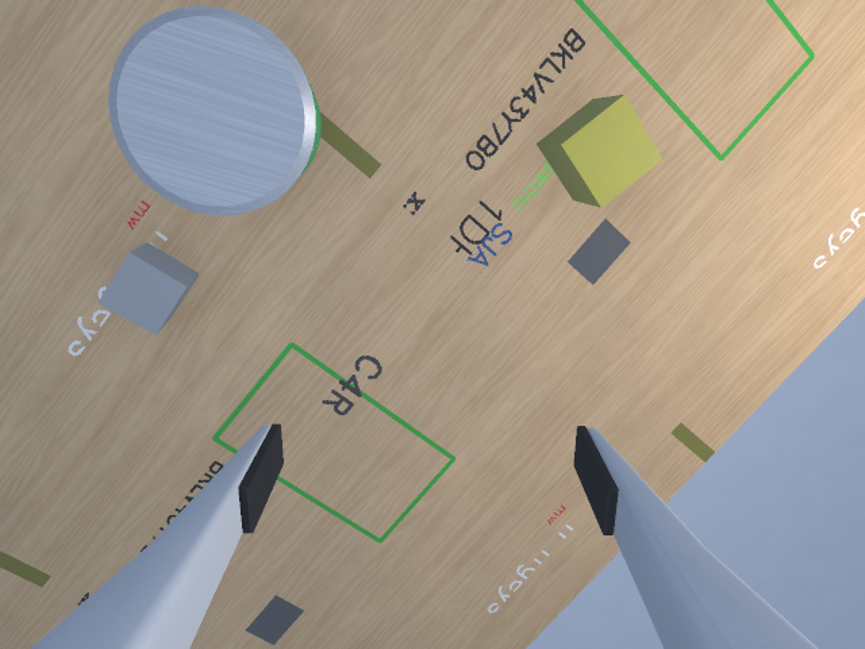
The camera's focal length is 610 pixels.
Which gripper-frame move puts the fingers right at the can? Measure in cm. Answer in a sentence.
Answer:
The move that takes the tool tip to the can, in its own frame, is 7.9 centimetres left, 7.8 centimetres up and 10.7 centimetres forward.
What vertical correction in the tool frame aligns the tool tip with the block near (600, 150)? Measure in cm. Answer in a sentence.
Answer:
In the end effector frame, the vertical misalignment between the approach axis and the block near (600, 150) is 6.1 centimetres up.
How far from the tips of my gripper is the block near (149, 288)? Measure in cm. Answer in a sentence.
Answer:
The distance from the fingertips to the block near (149, 288) is 22.7 centimetres.
The block near (600, 150), relative to the gripper: left side or right side? Answer in a sentence.
Answer:
Relative to my fingers, the block near (600, 150) is on my right.
In this picture, pixel (8, 494) is left of the gripper or right? Answer in a sentence.
Answer:
Compared with the jaws, pixel (8, 494) is off to the left.
Please estimate the fingertips' distance from pixel (146, 514). Measure in cm. Tell me briefly.
Answer:
The distance separating pixel (146, 514) from the fingertips is 31.2 centimetres.
